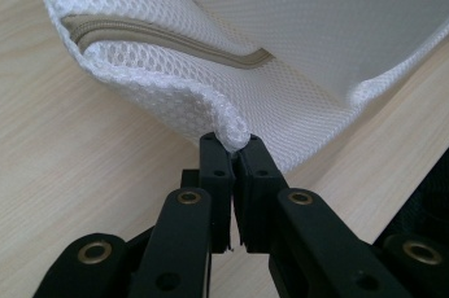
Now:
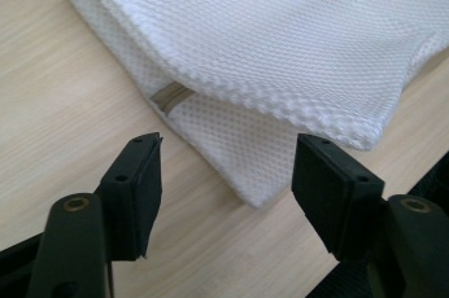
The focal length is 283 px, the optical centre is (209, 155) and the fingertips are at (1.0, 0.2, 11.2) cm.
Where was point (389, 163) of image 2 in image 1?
[360, 203]
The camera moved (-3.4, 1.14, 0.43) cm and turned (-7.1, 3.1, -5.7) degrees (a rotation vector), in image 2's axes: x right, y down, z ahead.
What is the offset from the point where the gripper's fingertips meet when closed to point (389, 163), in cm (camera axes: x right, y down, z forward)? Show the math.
Match in image 1: (360, 203)
Lens distortion: small
With the camera's turn undone = (360, 203) rotated by (7.1, -3.1, 5.7) degrees = (335, 180)
Disparity in x = 335 - 389 = -54 px
Pixels from centre = 335 - 209 = 126 px
Depth = (focal length * move right - pixels from centre * move ahead) / disparity = (283 * (-3.4) - 126 * 0.43) / (-54) = (-962.2 - 54.18) / (-54) = -1016.38 / (-54) = 18.8 cm
Right of the camera: about 12.1 cm
Down from the camera: about 0.6 cm
Offset = (right, down, depth) - fingertips = (12.1, 0.6, 18.8) - (1.0, 0.2, 11.2) = (11.1, 0.4, 7.6) cm
Would the fingertips close on that exact spot? no
